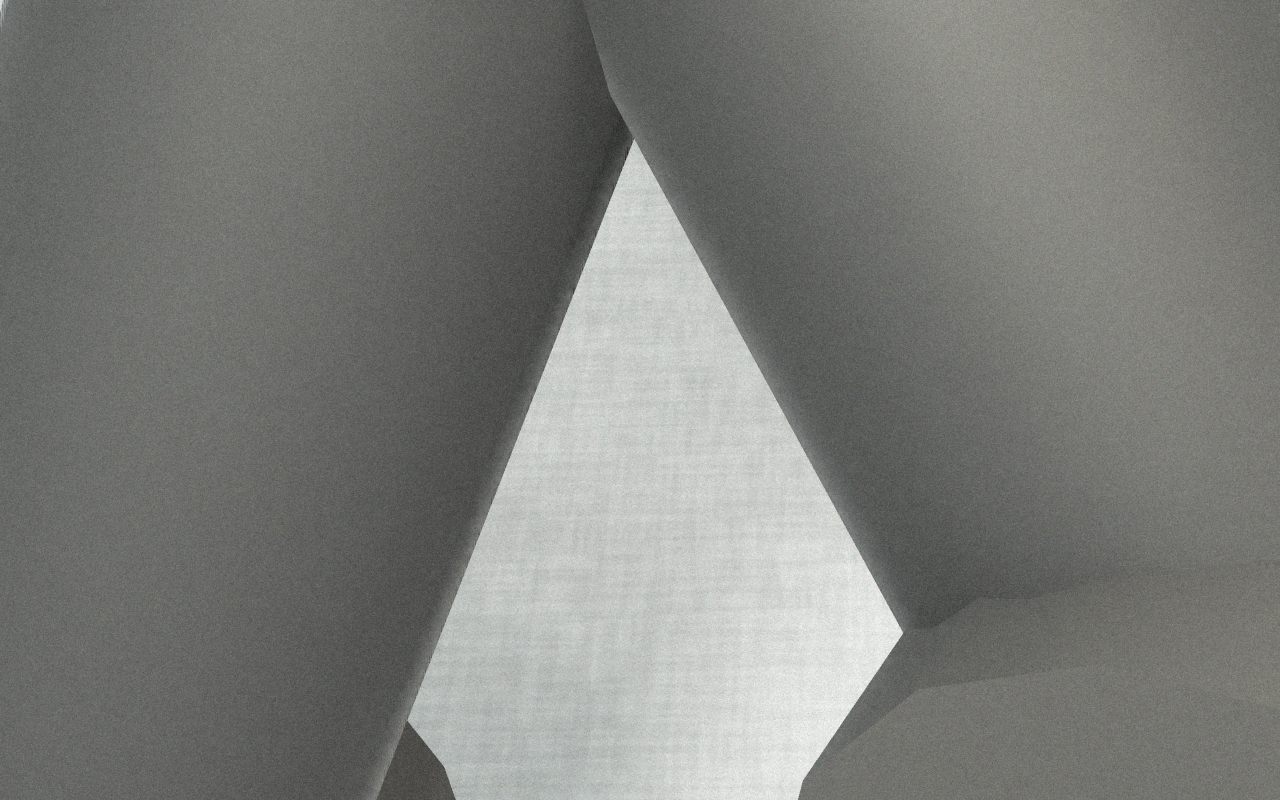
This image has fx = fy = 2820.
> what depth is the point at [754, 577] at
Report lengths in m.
0.695
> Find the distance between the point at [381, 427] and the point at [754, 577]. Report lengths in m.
0.378
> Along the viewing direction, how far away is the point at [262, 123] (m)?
0.300
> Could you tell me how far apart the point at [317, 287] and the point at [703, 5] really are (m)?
0.056
